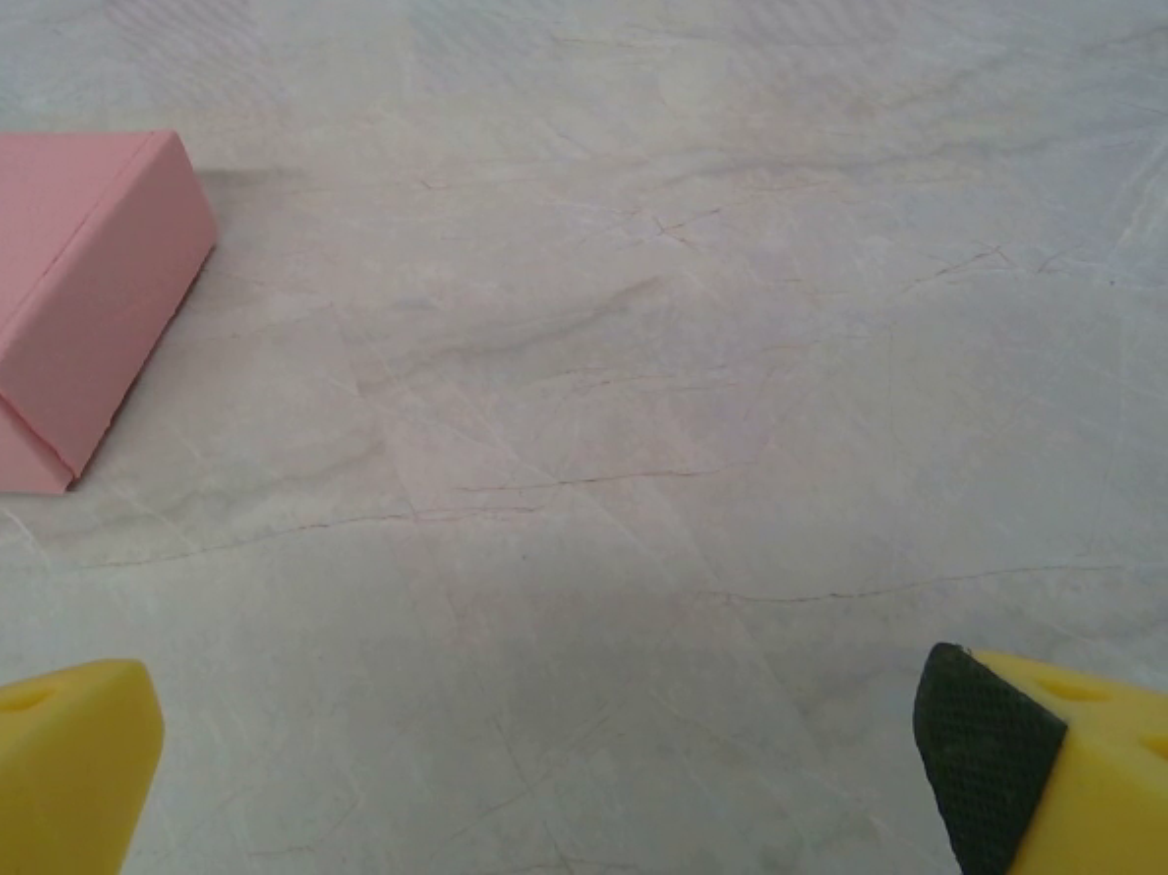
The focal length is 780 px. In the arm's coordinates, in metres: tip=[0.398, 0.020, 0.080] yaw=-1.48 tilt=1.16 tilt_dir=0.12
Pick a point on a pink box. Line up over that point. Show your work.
Pink box: at (59, 246)
Where the gripper would land: (572, 825)
Error right in the picture: about -0.128 m
Error up in the picture: about 0.130 m
Picture right, in the arm's axes = (cos(yaw), sin(yaw)) = (cos(-1.48), sin(-1.48)) = (0.091, -0.996)
Picture up, in the arm's axes = (-sin(yaw), cos(yaw)) = (0.996, 0.091)
Move = error right * picture right + error up * picture up = -0.128 * (0.091, -0.996) + 0.130 * (0.996, 0.091) = (0.118, 0.139) m
New position = tip + move = (0.398, 0.020) + (0.118, 0.139) = (0.516, 0.159) m
Length of the move = sqrt(0.118^2 + 0.139^2) = 0.182 m
Lined up before moving (within 0.02 m)? 0.182 >= 0.02, so no
